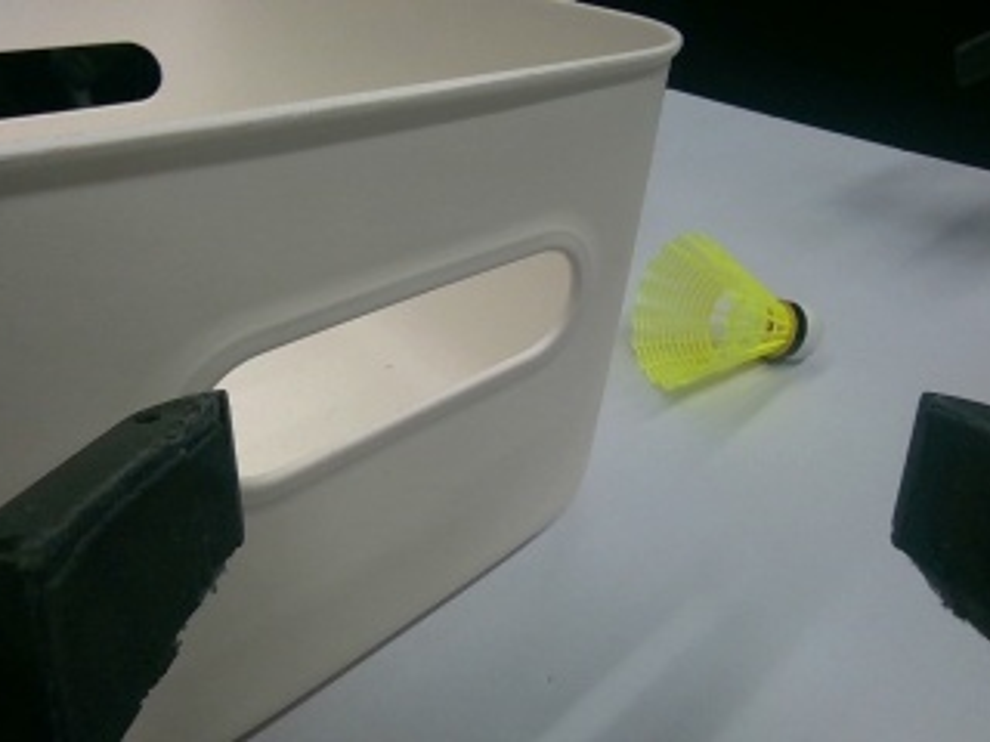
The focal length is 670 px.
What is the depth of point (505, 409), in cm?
16.8
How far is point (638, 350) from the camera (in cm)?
29.2
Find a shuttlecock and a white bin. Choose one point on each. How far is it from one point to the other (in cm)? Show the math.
Shuttlecock: pixel (713, 310), depth ≈ 29.2 cm
White bin: pixel (236, 310), depth ≈ 10.4 cm
Gap across the image ≈ 13.3 cm
Depth gap = 29.2 − 10.4 = 18.8 cm
Total distance = √(gap across the image² + depth gap²) = √(13.3² + 18.8²) = 23.0 cm
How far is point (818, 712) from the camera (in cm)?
18.0
